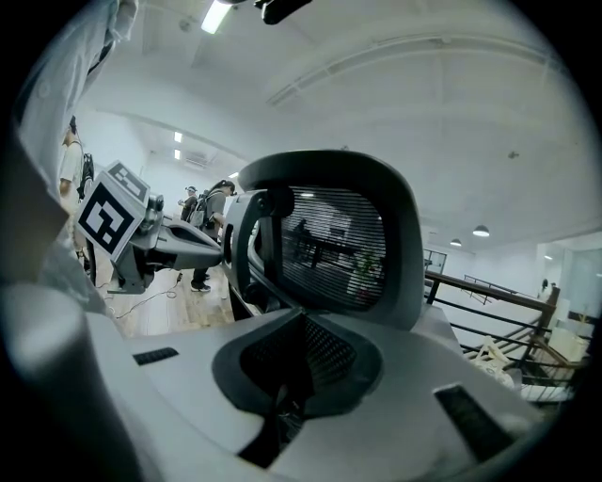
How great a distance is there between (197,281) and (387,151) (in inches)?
158.84

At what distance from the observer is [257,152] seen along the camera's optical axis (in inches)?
87.29

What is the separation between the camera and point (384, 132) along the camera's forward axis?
2028 millimetres

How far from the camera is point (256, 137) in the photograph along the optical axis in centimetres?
209.3

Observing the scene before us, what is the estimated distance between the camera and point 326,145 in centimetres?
269.3

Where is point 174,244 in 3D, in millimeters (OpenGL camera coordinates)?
(-150, -8, -132)

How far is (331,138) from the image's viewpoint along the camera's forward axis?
2.540 m

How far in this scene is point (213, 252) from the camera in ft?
0.556

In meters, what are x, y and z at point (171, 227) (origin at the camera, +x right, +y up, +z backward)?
(-0.189, 0.015, -0.161)

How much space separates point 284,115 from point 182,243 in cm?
310.4

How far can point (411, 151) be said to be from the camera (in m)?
2.130

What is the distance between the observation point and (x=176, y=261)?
0.425 ft

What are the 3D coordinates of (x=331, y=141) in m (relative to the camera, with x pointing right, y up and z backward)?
(0.606, 2.003, -2.585)

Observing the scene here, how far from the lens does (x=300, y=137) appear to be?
256.3cm
